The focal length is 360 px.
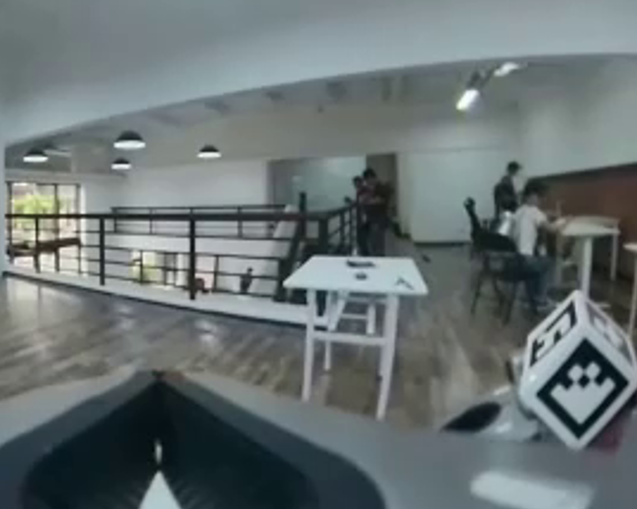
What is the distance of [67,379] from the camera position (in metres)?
1.726

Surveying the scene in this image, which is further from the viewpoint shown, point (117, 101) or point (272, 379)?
point (117, 101)

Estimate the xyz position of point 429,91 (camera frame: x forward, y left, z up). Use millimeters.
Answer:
(4753, -1536, 2020)

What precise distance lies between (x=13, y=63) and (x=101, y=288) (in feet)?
11.570

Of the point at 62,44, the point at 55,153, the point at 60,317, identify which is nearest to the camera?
the point at 60,317

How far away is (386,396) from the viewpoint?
1.827 m

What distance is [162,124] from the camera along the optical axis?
13.929 ft

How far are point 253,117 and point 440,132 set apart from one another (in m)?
2.410

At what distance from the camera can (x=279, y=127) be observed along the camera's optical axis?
446.0 cm

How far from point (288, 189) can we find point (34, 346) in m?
3.510

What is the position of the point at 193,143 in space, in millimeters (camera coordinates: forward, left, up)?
(4446, 1558, 1462)

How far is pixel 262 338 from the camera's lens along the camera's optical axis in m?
2.866

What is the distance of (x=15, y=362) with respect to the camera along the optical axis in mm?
1717

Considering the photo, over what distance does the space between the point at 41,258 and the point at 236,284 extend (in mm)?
2775

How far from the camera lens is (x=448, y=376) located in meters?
2.365

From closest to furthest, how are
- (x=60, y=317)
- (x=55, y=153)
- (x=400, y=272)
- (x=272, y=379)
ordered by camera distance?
(x=400, y=272)
(x=272, y=379)
(x=60, y=317)
(x=55, y=153)

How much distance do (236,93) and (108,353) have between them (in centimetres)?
239.8

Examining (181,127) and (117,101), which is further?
(181,127)

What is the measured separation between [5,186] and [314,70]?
162.23 inches

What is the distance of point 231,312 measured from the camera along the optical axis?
3.308m

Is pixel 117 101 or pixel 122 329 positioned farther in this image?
pixel 117 101

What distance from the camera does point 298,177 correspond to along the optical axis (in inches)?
185.03

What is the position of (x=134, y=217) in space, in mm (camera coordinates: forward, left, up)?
(3666, 2004, 392)
